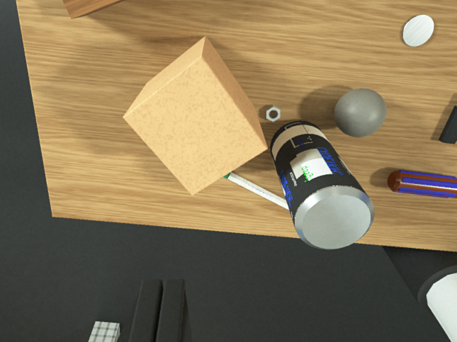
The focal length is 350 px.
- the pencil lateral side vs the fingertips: Right
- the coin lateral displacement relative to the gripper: Right by 190 mm
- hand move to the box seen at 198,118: Right by 7 mm, up by 11 mm and forward by 144 mm
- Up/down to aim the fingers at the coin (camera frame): Up
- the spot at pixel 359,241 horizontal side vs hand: Right
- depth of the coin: 291 mm
